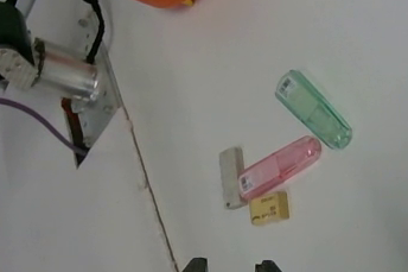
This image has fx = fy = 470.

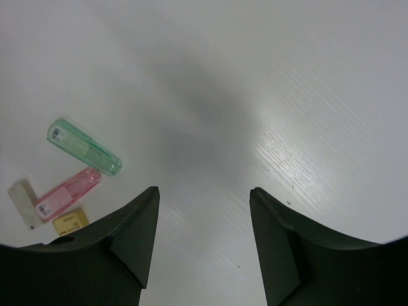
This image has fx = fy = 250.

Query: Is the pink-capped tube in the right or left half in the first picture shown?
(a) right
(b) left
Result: (a)
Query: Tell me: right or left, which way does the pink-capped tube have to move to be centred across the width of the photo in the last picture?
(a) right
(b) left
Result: (a)
